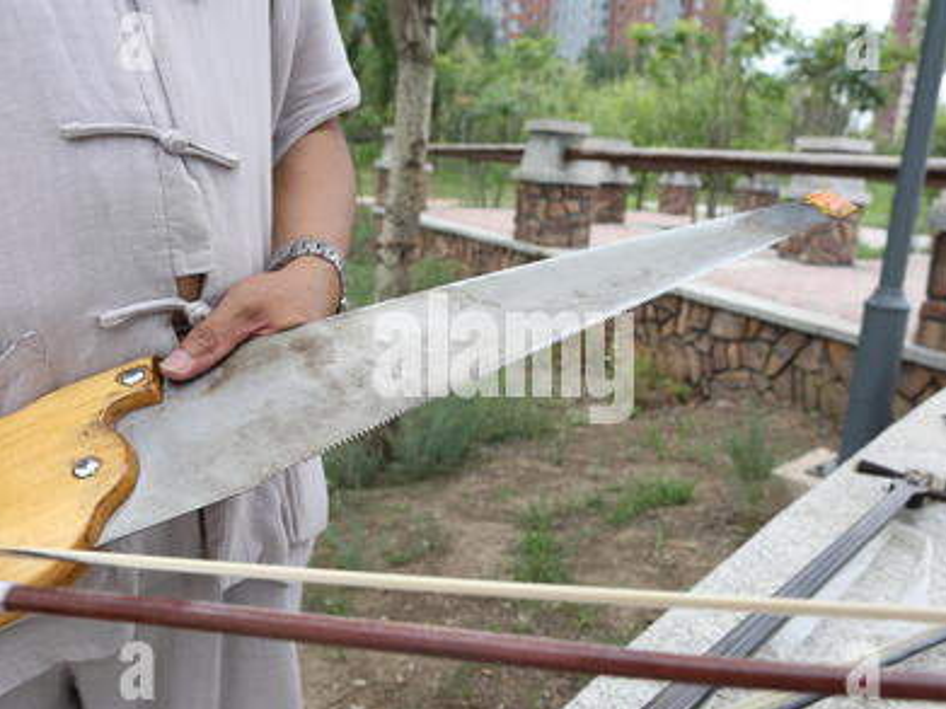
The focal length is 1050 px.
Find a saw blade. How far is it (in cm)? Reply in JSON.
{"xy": [412, 354], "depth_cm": 82.2}
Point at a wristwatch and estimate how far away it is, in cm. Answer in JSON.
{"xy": [313, 252], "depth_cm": 86.5}
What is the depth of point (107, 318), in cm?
79.8
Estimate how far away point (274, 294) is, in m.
0.830
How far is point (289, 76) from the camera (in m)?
0.891
